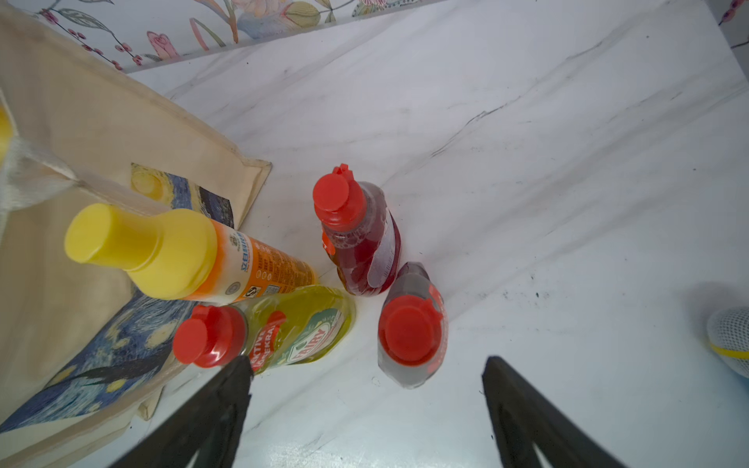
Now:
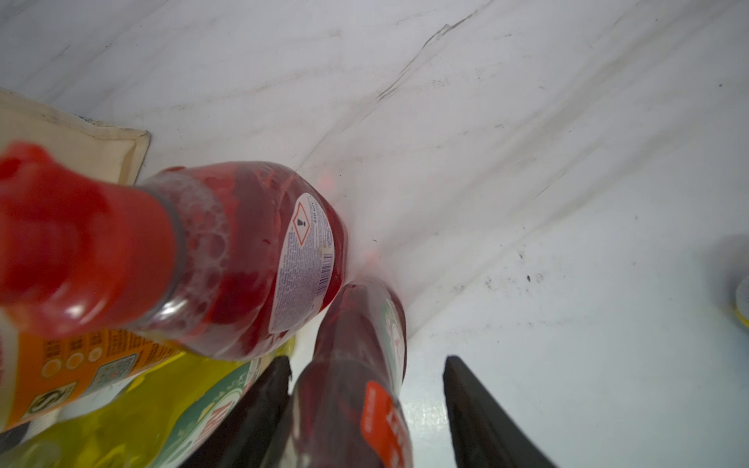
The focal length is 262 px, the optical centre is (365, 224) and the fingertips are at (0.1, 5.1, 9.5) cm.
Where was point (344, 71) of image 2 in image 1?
[408, 136]
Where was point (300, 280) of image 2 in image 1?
[380, 261]
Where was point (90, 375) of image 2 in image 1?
[265, 287]
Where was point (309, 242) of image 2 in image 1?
[387, 238]
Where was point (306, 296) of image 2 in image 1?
[380, 272]
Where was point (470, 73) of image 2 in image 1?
[499, 145]
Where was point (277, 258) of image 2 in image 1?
[380, 239]
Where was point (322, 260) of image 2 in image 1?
[390, 253]
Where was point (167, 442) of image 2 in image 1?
[303, 331]
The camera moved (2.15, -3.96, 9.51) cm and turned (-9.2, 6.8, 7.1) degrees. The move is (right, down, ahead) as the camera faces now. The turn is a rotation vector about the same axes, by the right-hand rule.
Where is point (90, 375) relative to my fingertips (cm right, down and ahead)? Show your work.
In image 1: (265, 287)
Lens distortion: small
Corrected for the turn = (265, 287) rotated by (9.2, -6.8, -7.1) degrees = (238, 260)
Parallax in x = 238 - 90 = 148 px
Pixels from centre = 238 - 365 = -127 px
Depth = (focal length * move right - pixels from centre * move ahead) / parallax = (262 * 2.15 - (-127) * 9.51) / 148 = (563.3 - (-1207.77)) / 148 = 1771.07 / 148 = 12.0 cm
Right of the camera: about -12.6 cm
Down from the camera: about 6.5 cm
From the fingertips = (right, down, depth) - fingertips = (-12.6, 6.5, 12.0) - (0.1, 5.1, 9.5) = (-12.7, 1.4, 2.5) cm
Is that point where the fingertips would close? no
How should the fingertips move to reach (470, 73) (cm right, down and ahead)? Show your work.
In image 1: (499, 145)
Lens distortion: small, but non-square pixels can throw off triangulation
Estimated depth: about 24.1 cm
Right of the camera: about 9.7 cm
Down from the camera: about -12.9 cm
From the fingertips = (right, down, depth) - fingertips = (9.7, -12.9, 24.1) - (0.1, 5.1, 9.5) = (9.6, -18.0, 14.6) cm
Is that point where the fingertips would close? no
